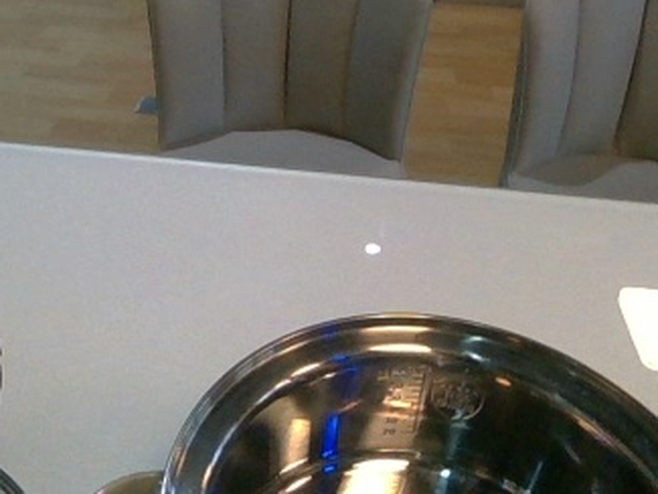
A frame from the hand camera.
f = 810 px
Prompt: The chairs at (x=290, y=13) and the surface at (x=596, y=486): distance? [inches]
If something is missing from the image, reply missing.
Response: Around 45.8 inches.

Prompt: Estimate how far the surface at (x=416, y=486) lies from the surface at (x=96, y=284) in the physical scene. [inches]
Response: Best guess: 13.5 inches.

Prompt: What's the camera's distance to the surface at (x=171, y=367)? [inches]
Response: Maybe 23.4 inches.

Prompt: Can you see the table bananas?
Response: nope

